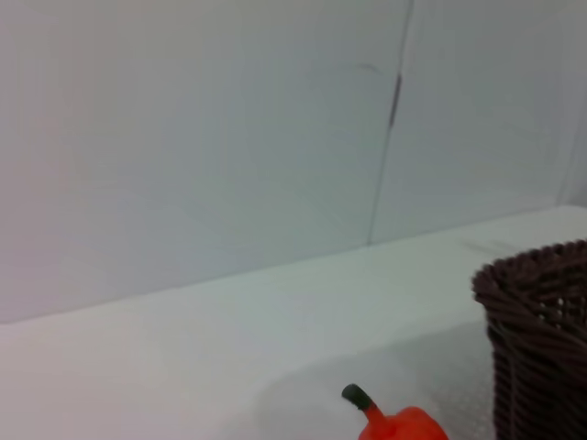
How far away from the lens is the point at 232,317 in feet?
1.771

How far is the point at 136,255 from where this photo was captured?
535mm

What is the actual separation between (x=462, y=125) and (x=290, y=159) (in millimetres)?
252

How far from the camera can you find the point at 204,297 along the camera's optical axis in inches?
22.38

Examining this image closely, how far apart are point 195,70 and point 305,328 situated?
0.258m

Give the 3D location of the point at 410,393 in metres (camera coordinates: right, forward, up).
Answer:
(0.101, 0.463, -0.141)

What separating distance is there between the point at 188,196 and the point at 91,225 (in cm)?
9.2

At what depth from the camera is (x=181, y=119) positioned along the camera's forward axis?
1.640ft

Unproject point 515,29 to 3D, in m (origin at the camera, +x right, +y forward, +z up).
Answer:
(0.275, 0.683, 0.234)

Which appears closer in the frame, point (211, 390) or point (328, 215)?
point (211, 390)

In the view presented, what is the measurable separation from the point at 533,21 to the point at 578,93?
0.552 ft

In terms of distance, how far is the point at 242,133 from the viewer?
0.539m

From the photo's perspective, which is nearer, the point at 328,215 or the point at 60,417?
the point at 60,417

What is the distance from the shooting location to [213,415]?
41.8 centimetres

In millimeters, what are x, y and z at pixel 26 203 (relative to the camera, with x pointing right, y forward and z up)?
(-213, 460, 16)

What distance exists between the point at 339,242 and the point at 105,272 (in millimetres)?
278

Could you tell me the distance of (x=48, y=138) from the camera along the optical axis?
1.470ft

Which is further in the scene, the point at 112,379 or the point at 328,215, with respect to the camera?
the point at 328,215

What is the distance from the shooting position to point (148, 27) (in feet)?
1.489

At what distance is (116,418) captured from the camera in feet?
1.341

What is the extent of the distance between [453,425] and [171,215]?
30.7 cm
